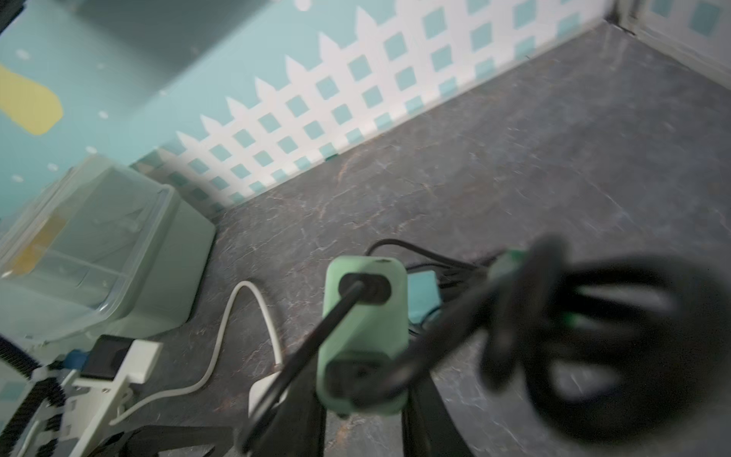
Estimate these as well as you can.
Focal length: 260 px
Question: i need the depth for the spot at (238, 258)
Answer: 45.0 cm from the camera.

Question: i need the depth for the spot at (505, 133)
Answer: 33.4 cm from the camera.

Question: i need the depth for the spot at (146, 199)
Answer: 40.2 cm from the camera.

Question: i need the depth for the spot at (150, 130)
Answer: 44.1 cm from the camera.

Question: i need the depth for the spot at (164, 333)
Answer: 43.8 cm from the camera.

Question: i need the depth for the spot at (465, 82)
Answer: 44.0 cm from the camera.

